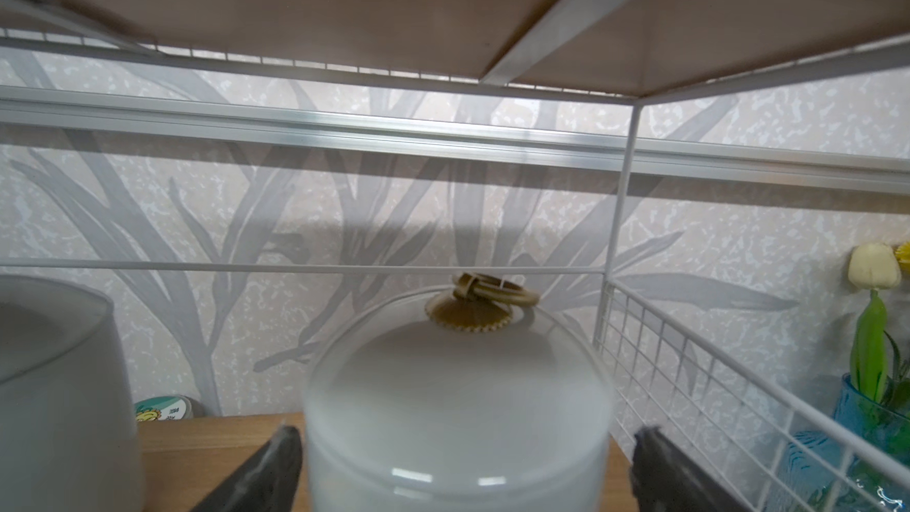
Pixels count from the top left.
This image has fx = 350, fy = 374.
The gap from the gripper tips to the off-white ceramic canister at pixel x=62, y=468 is around 109mm.
